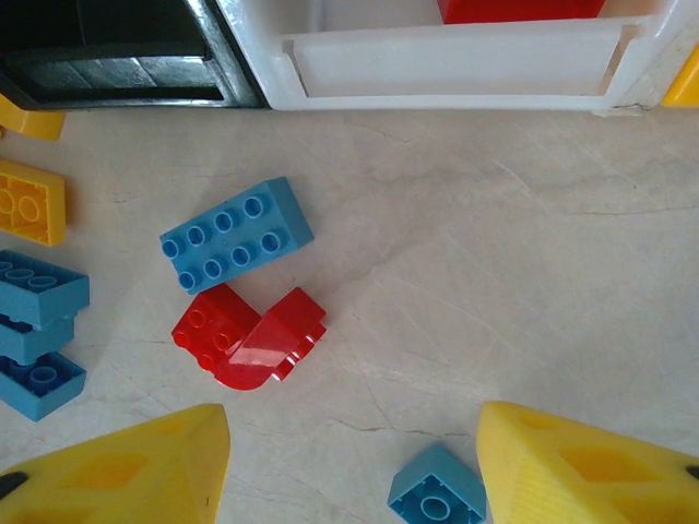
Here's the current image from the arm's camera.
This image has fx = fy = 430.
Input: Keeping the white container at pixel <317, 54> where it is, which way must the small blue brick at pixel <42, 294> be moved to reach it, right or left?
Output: right
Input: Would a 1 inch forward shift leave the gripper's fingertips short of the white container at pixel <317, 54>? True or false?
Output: true
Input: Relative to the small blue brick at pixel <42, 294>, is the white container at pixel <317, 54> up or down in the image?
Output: up
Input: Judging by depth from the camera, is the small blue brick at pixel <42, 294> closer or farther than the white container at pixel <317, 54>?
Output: farther
